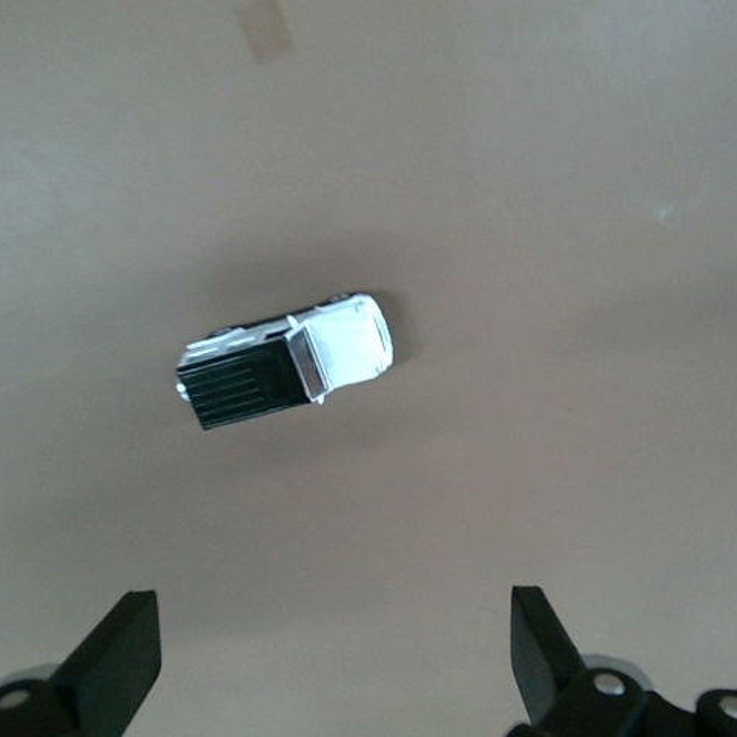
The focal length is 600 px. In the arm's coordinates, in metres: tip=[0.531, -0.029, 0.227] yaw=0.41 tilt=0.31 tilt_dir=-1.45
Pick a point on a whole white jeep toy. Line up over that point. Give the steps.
Whole white jeep toy: at (287, 367)
Going straight down, the gripper lands at: (391, 345)
Error right in the picture ~ -0.058 m
Error up in the picture ~ -0.005 m
Picture right, in the arm's axes = (cos(yaw), sin(yaw)) = (cos(0.41), sin(0.41)) = (0.917, 0.399)
Picture up, in the arm's axes = (-sin(yaw), cos(yaw)) = (-0.399, 0.917)
Move = error right * picture right + error up * picture up = -0.058 * (0.917, 0.399) + (-0.005) * (-0.399, 0.917) = (-0.051, -0.028) m
Goal = tip + move = (0.531, -0.029) + (-0.051, -0.028) = (0.480, -0.057) m
Length of the move = sqrt((-0.051)**2 + (-0.028)**2) = 0.058 m
Lined up to begin with (within 0.02 m)? 0.058 >= 0.02, so no
